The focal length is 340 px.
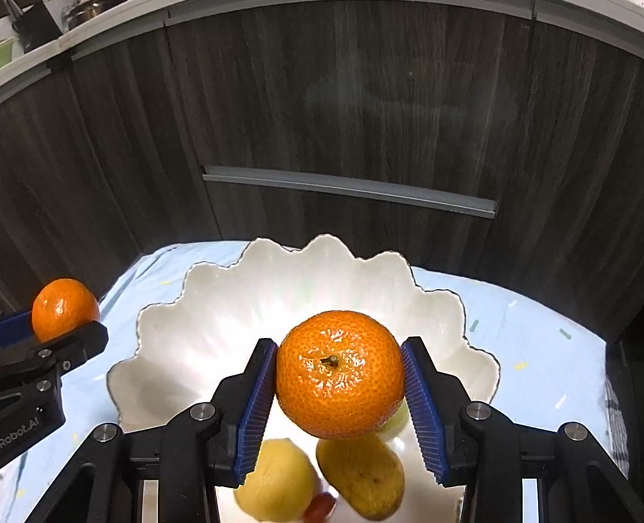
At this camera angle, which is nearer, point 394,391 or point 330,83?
point 394,391

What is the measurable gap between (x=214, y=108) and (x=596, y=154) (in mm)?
656

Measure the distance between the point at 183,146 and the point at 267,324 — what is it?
511 millimetres

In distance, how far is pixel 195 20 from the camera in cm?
44.1

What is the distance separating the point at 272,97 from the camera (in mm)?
515

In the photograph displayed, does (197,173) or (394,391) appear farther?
(197,173)

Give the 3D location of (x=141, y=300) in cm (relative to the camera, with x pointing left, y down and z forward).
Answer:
(20.8, 4.5, 35.3)

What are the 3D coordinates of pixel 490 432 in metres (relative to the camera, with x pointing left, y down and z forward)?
(-0.036, 0.038, 0.061)

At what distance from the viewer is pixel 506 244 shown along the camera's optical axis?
0.563 metres

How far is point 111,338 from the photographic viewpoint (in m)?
0.316

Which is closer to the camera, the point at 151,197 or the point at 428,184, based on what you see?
the point at 428,184

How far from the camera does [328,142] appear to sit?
548 mm

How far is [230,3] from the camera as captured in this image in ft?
1.335

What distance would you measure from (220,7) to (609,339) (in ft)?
3.422

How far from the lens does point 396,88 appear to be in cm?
44.2

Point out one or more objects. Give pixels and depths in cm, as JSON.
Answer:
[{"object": "yellow pear", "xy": [275, 481], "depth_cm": 17.6}]

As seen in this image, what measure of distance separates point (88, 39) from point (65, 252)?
0.537 metres

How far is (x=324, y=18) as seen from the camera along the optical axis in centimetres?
39.5
